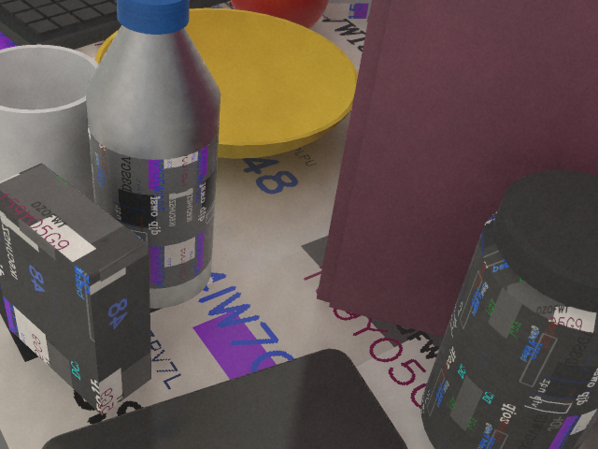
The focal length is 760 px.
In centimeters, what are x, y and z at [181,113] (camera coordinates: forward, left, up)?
(33.0, 5.1, 4.8)

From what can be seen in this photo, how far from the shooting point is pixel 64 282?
0.307 meters

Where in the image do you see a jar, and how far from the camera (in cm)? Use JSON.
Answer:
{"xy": [549, 314], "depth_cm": 26.8}

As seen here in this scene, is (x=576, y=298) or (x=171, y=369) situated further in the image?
(x=171, y=369)

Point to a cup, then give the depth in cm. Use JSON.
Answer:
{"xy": [35, 129], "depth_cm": 36.3}

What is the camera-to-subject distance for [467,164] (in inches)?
13.28

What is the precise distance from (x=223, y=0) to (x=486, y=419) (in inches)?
18.90

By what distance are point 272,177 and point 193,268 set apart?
12.1 cm

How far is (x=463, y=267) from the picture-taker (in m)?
0.375

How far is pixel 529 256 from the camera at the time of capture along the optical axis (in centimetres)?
26.5

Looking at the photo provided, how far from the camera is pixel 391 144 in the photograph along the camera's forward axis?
34.1cm

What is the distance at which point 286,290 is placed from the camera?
0.421m

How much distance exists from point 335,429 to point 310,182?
19.3 cm

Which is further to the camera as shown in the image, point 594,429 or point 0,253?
point 594,429

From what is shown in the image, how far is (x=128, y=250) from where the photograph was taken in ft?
0.995

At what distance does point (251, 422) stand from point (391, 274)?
10.4 cm

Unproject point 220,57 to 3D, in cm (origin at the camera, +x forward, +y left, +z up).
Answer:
(58.3, 6.0, 12.8)

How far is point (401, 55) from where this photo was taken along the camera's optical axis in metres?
0.313

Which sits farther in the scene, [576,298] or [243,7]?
[243,7]

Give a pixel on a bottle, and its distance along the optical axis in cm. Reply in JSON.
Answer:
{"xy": [158, 144], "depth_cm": 33.3}

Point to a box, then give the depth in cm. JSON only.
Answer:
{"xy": [72, 284], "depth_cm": 30.3}
